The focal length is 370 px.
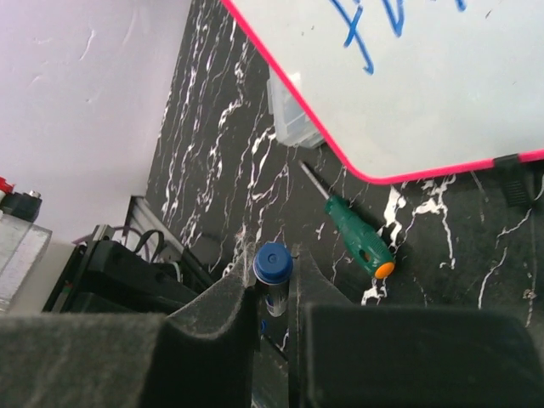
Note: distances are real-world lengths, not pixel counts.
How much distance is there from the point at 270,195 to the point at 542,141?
11.10 inches

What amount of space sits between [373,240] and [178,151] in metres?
0.467

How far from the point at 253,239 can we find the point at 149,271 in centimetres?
20.0

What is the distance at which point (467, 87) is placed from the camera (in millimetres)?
184

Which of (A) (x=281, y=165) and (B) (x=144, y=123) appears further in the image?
(B) (x=144, y=123)

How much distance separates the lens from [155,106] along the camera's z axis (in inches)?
29.89

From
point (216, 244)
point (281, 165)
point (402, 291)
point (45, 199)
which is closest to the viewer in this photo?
point (402, 291)

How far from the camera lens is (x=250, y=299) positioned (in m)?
0.091

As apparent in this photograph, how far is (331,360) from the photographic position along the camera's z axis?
31mm

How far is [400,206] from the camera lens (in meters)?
0.285

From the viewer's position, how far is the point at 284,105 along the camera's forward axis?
34.8cm

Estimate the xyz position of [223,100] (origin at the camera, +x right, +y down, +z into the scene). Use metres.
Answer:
(-0.069, -0.151, 0.546)

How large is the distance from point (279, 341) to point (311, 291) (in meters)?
0.049

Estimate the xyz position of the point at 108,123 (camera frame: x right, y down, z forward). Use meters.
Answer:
(-0.316, -0.156, 0.738)

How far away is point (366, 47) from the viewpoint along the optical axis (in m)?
0.200

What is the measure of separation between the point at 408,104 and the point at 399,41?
0.131 ft

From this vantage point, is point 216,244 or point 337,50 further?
point 216,244

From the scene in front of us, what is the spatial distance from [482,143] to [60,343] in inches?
8.90

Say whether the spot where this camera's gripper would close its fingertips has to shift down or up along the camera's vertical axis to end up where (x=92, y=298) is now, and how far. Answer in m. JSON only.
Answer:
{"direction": "down", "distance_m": 0.035}

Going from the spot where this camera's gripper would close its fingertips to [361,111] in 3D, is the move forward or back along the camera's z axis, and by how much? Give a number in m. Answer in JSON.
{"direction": "forward", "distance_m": 0.088}

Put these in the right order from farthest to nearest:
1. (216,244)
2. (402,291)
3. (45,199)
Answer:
(45,199) → (216,244) → (402,291)

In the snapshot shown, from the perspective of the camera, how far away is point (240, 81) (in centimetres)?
51.4

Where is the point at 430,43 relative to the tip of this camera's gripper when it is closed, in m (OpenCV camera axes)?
(0.075, -0.098, 0.027)

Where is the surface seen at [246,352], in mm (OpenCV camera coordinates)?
(-4, 26, 64)

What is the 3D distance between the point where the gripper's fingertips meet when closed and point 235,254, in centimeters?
32.4

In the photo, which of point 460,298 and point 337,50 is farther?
point 460,298

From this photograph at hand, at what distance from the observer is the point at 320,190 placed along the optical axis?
1.162ft
